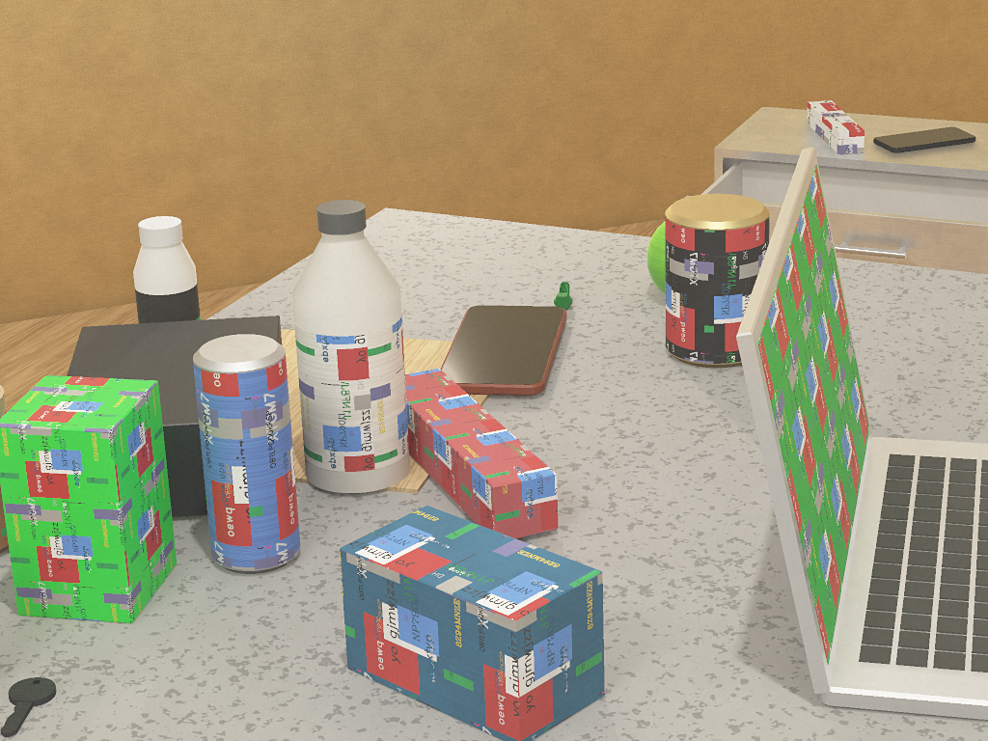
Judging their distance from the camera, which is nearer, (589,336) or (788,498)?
(788,498)

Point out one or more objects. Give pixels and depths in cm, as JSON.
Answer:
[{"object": "key", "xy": [26, 700], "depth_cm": 110.6}, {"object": "bolt", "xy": [563, 296], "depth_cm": 162.7}]

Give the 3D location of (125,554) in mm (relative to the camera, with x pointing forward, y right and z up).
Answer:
(1172, -205, -102)

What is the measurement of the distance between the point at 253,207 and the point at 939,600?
3.419 m

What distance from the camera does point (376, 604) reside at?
109.7 cm

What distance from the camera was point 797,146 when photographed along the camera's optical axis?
3339mm

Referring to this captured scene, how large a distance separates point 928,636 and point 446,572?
0.858ft

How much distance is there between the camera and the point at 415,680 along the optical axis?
1.094 m

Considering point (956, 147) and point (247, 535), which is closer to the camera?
point (247, 535)

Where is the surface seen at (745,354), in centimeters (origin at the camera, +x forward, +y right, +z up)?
(101.6, 12.1, 0.8)

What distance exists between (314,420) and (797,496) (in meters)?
0.373

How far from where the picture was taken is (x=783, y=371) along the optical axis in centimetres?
107.7

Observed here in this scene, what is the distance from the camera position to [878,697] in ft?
3.506

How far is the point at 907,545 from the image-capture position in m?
1.218

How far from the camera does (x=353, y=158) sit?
450.1 cm

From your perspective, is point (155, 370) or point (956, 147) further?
point (956, 147)

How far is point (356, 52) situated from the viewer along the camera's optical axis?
4.422m

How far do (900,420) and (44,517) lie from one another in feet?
1.897
